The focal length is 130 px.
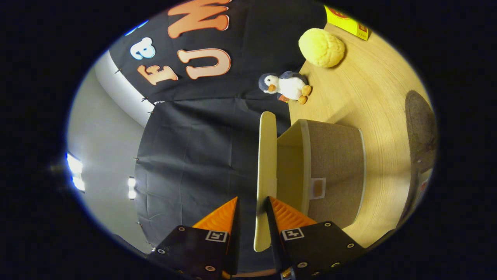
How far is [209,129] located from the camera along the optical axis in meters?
0.982

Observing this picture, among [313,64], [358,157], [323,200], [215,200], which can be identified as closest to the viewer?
[323,200]

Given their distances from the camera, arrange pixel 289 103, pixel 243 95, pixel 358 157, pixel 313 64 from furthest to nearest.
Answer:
pixel 243 95, pixel 289 103, pixel 313 64, pixel 358 157

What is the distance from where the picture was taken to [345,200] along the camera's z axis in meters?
0.157

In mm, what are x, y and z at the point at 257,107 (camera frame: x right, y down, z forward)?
(44, -334, 974)

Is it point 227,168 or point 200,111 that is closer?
point 227,168

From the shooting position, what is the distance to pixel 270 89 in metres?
0.465

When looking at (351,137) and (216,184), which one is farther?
(216,184)

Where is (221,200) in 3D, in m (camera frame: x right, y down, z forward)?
(-0.216, 0.445, 0.807)

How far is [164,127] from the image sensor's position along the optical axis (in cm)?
99.3

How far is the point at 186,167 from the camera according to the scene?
87.5 centimetres

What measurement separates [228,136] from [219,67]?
0.577 m

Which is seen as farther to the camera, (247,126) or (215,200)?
(247,126)

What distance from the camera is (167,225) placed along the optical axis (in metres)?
0.694

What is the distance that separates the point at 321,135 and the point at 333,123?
0.709ft

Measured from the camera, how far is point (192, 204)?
2.567ft

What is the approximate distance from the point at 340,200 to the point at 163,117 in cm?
142.6

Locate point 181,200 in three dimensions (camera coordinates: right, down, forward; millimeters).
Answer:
(-538, 487, 786)

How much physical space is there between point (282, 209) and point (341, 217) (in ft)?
0.522

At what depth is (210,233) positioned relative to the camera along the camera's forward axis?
0.063m

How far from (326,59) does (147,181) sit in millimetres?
1430

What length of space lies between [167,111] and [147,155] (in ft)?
1.727

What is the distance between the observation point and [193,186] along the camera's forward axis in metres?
0.829
